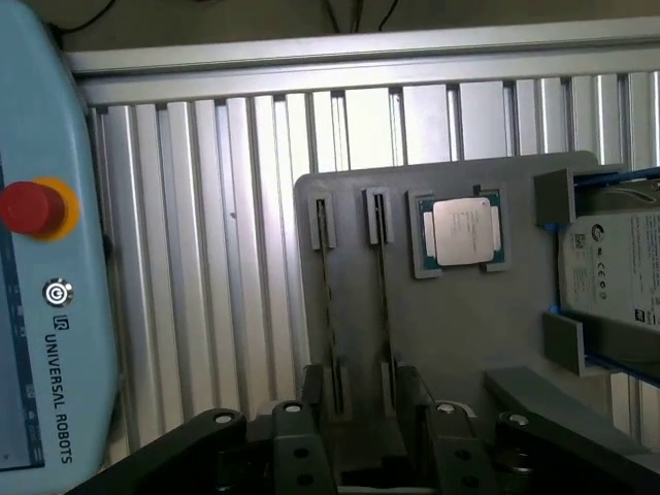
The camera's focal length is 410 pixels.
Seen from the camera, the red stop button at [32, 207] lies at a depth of 217 millimeters.
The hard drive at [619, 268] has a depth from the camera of 217 millimeters.
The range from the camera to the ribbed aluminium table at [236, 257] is 285 millimeters.
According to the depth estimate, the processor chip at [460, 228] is 262 millimeters from the camera.
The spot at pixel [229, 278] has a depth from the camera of 285 millimeters.
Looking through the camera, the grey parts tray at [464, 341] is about 277 millimeters away.
